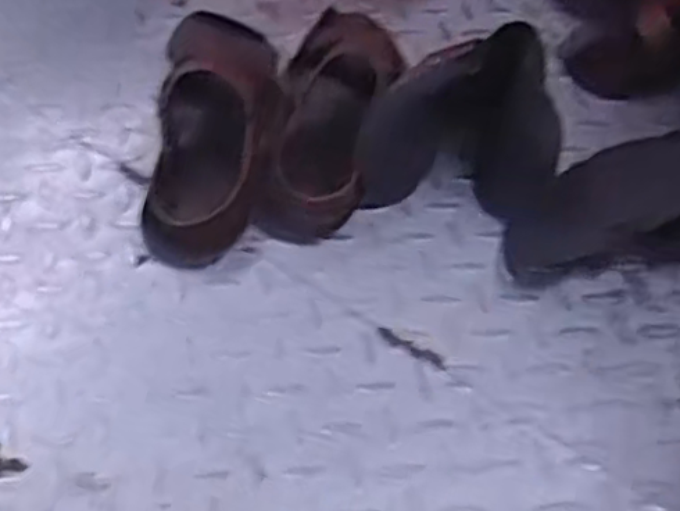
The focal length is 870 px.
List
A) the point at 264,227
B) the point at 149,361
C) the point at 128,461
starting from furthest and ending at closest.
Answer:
the point at 264,227
the point at 149,361
the point at 128,461

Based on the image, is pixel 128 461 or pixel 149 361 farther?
pixel 149 361

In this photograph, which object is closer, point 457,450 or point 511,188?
point 457,450

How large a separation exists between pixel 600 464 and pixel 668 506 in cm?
4.7

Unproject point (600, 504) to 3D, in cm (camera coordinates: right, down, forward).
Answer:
(16.3, 15.8, 56.3)

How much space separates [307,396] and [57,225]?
0.24 m

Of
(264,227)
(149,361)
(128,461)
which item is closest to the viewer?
(128,461)

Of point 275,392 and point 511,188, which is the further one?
point 511,188

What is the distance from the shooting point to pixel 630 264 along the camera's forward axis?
69.9 centimetres

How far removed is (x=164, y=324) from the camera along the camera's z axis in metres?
0.61

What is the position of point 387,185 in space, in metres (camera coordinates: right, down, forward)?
(0.036, -0.054, 0.715)

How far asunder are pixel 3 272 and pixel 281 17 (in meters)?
0.38

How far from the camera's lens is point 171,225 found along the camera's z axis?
25.62 inches

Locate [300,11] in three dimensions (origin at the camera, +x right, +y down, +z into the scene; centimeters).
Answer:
(-4.0, -22.8, 85.7)

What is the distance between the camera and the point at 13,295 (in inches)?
23.83

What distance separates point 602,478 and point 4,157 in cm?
50.6

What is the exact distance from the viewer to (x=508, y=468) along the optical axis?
1.874 ft

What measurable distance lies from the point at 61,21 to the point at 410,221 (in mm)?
384

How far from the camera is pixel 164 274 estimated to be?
25.03 inches

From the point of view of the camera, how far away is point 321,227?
668mm

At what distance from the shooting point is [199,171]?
2.240 feet

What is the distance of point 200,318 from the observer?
61.7 cm

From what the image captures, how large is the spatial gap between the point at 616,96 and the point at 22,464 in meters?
0.59
